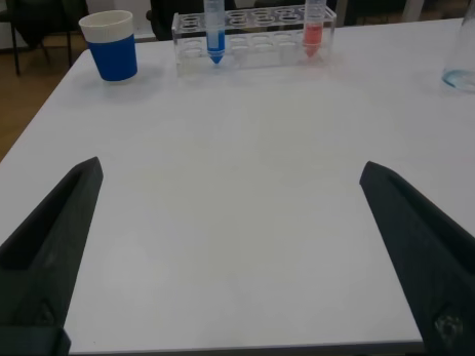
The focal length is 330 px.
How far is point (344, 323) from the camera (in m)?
0.221
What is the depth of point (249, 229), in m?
0.286
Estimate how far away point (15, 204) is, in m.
0.330
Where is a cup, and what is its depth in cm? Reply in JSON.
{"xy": [107, 26], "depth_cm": 44.6}
